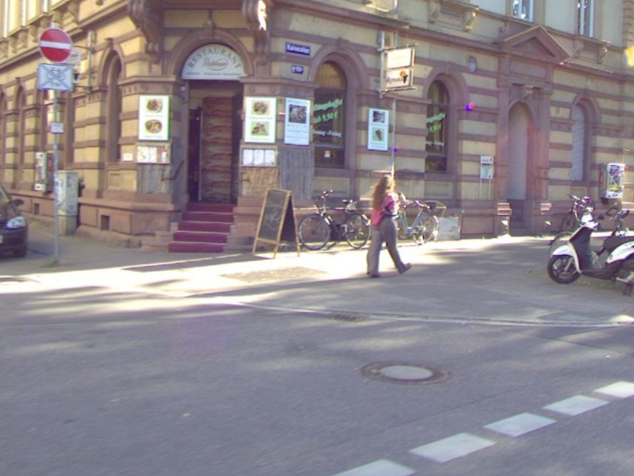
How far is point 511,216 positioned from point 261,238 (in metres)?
7.88

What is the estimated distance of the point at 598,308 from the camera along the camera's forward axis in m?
9.41

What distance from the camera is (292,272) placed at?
11.8 meters

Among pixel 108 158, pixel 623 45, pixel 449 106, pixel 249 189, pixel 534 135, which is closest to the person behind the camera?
pixel 249 189

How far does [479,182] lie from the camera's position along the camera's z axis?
19.2m

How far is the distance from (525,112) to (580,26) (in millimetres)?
5101

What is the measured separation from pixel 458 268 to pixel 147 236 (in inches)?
246

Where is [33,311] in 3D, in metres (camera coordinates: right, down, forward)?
(-3.07, 0.77, 8.12)

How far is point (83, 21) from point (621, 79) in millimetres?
16273

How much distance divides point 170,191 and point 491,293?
24.4ft

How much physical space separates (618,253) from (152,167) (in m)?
8.95

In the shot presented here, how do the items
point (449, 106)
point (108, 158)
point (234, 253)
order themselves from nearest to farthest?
point (234, 253), point (108, 158), point (449, 106)

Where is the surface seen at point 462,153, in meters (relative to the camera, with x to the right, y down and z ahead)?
(3.66, -2.06, 18.79)

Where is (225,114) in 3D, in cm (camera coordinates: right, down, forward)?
(-213, -276, 1717)

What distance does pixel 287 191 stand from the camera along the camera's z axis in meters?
14.0

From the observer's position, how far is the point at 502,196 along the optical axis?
1964 cm

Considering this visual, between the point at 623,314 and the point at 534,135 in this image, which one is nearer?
the point at 623,314

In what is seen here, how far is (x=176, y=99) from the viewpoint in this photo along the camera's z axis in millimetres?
15270

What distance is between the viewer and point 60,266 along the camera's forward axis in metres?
12.4

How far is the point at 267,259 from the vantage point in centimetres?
1333

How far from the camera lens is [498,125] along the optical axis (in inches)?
767

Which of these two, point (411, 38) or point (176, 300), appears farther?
point (411, 38)
